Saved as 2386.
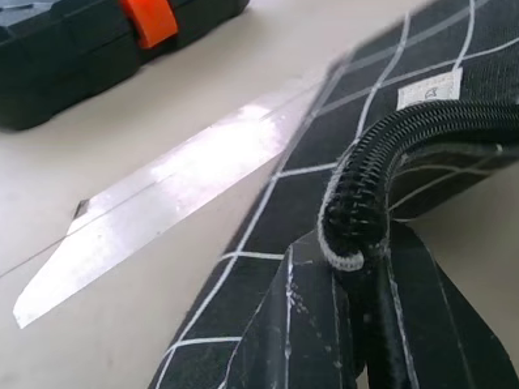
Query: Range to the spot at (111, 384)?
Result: From the viewpoint of this photo, the spot at (111, 384) is 15.8 cm away.
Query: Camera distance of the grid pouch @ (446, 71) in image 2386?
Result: The range from the camera to the grid pouch @ (446, 71) in image 2386 is 16.5 cm.
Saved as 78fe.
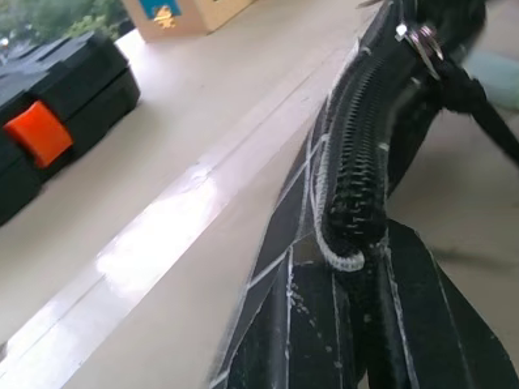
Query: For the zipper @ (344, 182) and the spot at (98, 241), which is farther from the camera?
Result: Given the zipper @ (344, 182) and the spot at (98, 241), the farther one from the lens is the spot at (98, 241).
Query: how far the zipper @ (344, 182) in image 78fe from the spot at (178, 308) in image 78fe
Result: Straight-line distance, the zipper @ (344, 182) in image 78fe to the spot at (178, 308) in image 78fe: 15.1 cm.
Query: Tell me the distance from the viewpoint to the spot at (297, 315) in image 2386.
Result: The z-distance from the camera to the spot at (297, 315) in image 2386 is 6.5 cm.
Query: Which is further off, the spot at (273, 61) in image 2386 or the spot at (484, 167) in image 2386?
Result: Depth comparison of the spot at (273, 61) in image 2386 and the spot at (484, 167) in image 2386: the farther is the spot at (273, 61) in image 2386.
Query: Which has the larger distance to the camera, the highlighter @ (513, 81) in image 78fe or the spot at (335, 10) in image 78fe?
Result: Between the highlighter @ (513, 81) in image 78fe and the spot at (335, 10) in image 78fe, the one lying at greater depth is the spot at (335, 10) in image 78fe.
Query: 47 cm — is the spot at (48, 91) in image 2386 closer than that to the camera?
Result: Yes
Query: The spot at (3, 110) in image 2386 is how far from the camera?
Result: The spot at (3, 110) in image 2386 has a depth from the camera of 31.8 cm.
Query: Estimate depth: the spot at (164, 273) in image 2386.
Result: Seen from the camera, the spot at (164, 273) in image 2386 lies at a depth of 19.4 cm.
